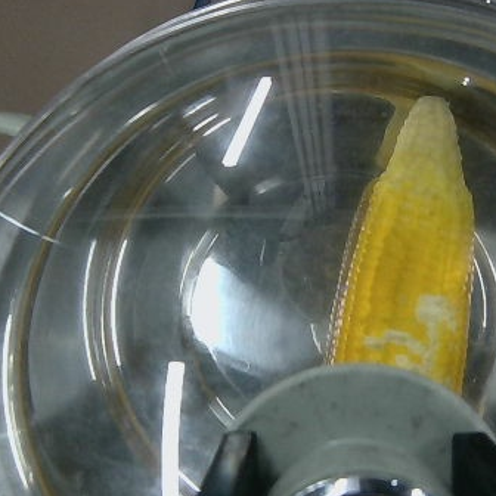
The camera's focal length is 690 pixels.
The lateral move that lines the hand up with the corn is 21 mm to the right.
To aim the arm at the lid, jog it 80 mm to the left and 22 mm up.
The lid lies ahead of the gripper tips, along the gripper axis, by 115 mm.
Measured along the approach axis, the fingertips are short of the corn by 80 mm.
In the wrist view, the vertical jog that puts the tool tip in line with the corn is 19 mm up.
